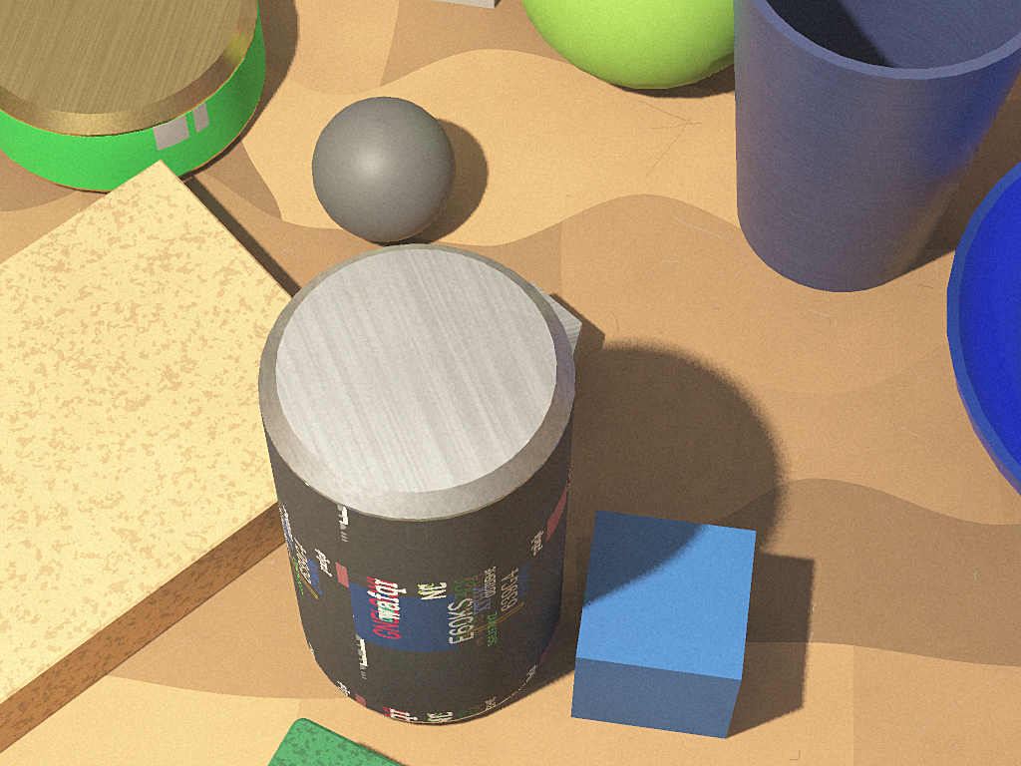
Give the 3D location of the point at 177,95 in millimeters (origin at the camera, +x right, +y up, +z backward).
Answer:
(-91, 79, -586)

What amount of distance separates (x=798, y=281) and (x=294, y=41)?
0.549 feet

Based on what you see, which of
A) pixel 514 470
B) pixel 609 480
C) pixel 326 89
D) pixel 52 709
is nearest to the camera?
pixel 514 470

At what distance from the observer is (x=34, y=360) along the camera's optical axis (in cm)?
55.6

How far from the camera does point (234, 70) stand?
59.6 centimetres

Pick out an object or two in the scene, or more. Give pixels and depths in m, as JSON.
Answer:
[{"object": "block", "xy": [663, 623], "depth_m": 0.505}, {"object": "can", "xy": [422, 475], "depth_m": 0.430}]

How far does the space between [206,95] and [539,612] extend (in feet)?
0.598

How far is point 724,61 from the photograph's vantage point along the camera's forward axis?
60.2 centimetres

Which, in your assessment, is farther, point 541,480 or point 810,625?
point 810,625

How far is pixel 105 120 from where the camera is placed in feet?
1.912

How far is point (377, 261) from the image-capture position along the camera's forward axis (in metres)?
0.456

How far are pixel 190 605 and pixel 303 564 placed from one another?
0.075 metres

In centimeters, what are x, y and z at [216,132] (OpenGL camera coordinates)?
(-8.3, 7.1, -60.5)

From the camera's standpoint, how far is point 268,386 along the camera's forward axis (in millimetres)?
442

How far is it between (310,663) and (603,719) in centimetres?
7.5

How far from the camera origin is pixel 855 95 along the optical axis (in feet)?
1.655

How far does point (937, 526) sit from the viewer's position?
1.841 feet

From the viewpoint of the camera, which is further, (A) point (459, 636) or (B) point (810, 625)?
(B) point (810, 625)
